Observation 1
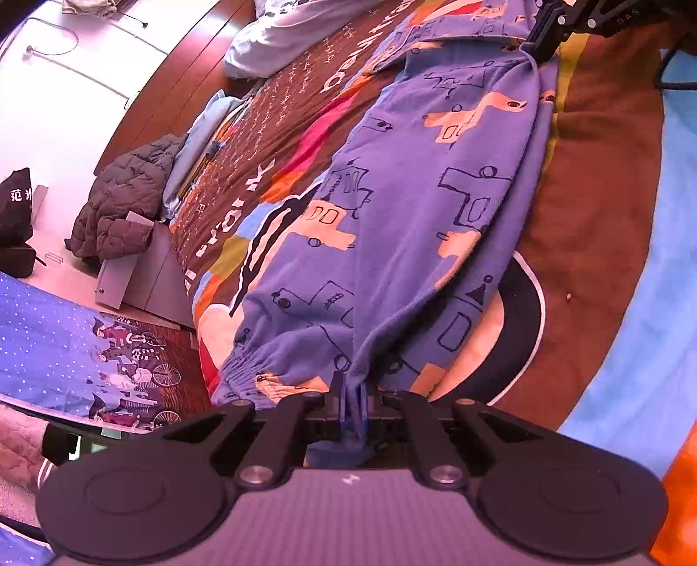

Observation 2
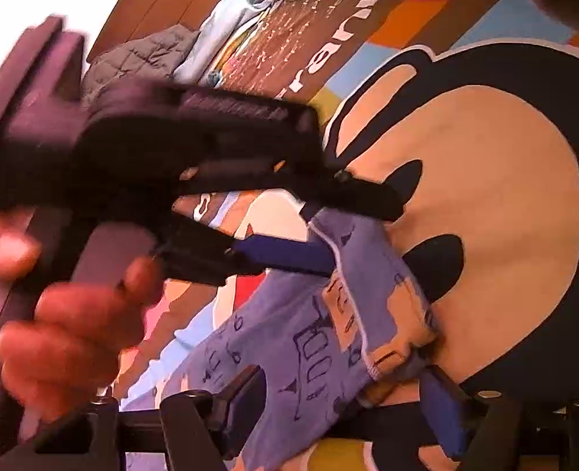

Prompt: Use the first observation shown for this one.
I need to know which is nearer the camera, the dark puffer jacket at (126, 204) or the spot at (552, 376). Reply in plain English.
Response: Going with the spot at (552, 376).

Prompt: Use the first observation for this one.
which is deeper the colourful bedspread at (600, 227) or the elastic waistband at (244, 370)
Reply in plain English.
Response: The elastic waistband sits farther back.

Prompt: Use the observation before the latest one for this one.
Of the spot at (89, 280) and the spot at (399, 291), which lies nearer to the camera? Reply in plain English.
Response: The spot at (399, 291), I think.

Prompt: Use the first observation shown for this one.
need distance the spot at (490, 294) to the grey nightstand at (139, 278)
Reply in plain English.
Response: Around 57.3 inches.

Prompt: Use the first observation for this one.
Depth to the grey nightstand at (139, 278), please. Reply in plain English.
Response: About 47.0 inches from the camera.

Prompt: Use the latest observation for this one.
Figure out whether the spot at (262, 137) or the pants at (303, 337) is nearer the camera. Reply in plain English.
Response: The spot at (262, 137), I think.

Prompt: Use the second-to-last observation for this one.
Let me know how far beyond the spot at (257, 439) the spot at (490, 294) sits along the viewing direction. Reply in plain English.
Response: Something like 2.4 inches.

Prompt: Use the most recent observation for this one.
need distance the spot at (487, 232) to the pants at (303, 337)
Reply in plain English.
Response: Somewhere around 4.0 inches.

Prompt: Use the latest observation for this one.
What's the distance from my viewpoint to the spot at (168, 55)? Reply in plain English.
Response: Its depth is about 59.6 inches.

